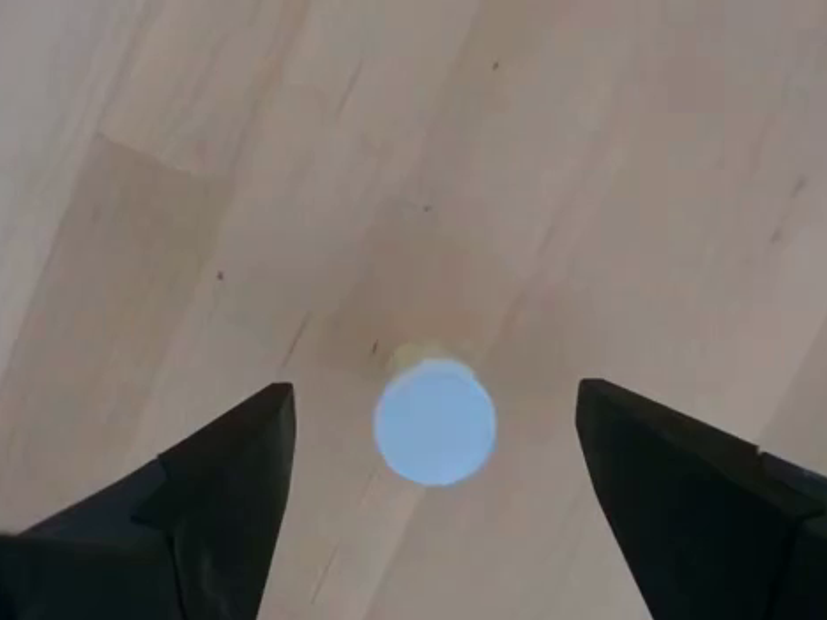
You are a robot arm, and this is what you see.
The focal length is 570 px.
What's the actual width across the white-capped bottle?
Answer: 1.1 in
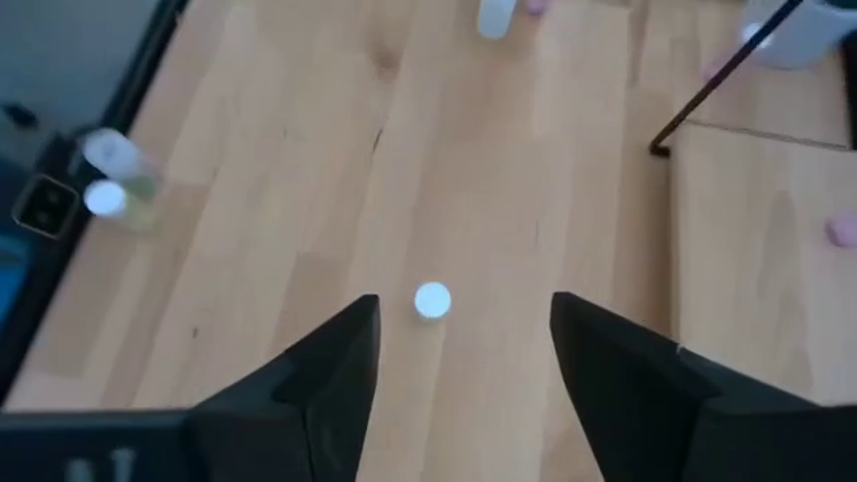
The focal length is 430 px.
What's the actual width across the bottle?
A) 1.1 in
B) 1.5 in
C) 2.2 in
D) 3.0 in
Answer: A)
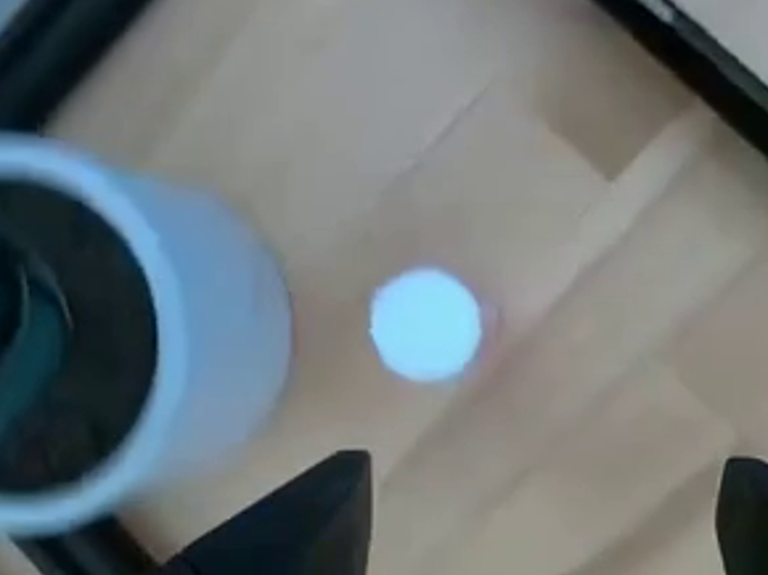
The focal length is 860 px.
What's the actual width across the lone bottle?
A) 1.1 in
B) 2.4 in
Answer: A)
